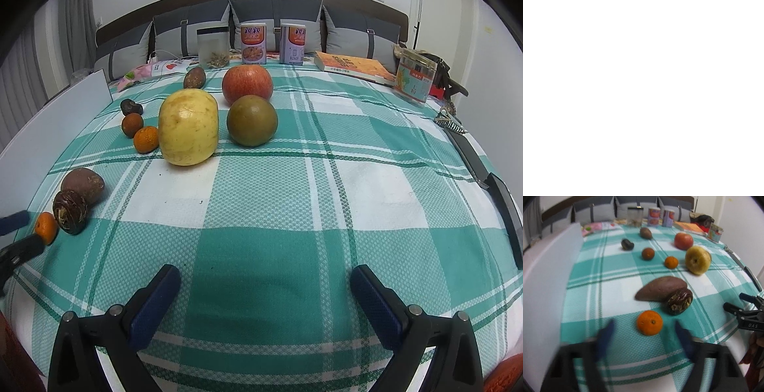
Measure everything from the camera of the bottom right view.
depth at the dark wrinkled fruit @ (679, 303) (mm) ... 126
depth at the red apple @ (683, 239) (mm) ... 258
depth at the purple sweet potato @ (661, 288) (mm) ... 141
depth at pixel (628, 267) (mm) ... 212
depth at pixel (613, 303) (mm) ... 154
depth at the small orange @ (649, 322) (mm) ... 114
